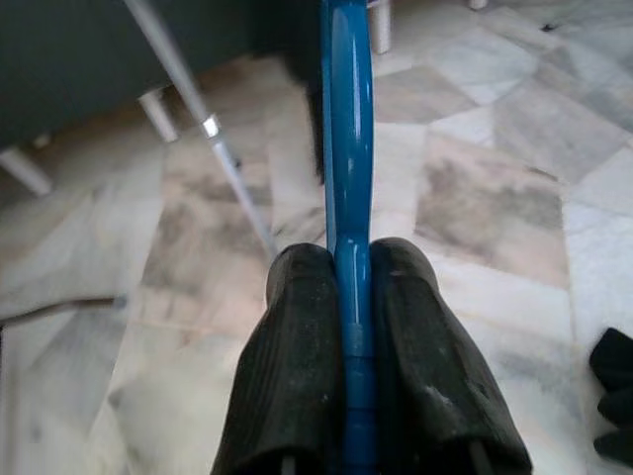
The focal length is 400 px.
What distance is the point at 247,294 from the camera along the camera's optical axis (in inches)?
33.17

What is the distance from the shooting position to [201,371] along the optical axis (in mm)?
769

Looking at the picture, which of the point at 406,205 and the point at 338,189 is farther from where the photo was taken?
the point at 406,205

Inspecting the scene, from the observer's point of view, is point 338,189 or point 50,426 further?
point 50,426

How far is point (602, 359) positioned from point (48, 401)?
1031 millimetres

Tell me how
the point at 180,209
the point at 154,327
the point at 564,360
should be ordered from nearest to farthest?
the point at 564,360 < the point at 154,327 < the point at 180,209

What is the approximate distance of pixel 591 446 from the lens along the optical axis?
0.623 m

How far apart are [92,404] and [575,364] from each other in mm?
894

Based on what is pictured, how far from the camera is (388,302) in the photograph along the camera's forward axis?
70 millimetres

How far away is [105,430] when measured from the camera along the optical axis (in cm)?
73.7

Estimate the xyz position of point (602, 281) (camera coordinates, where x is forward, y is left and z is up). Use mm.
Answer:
(764, -537, -84)

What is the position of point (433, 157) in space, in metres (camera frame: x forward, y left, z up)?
(0.987, -0.274, 0.198)

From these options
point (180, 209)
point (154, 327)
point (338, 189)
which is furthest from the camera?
point (180, 209)

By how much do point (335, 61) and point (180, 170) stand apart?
1.091m

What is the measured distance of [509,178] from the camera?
0.920 metres

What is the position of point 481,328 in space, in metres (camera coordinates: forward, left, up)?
(0.742, -0.294, -0.168)

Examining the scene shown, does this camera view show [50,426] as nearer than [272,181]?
Yes

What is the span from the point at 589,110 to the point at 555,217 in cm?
36.3

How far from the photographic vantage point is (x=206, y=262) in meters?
0.902

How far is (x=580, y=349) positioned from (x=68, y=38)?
3.796 feet

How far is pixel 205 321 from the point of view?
0.823 meters

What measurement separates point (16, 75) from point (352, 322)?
3.436ft

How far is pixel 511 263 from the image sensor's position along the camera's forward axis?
0.806 m
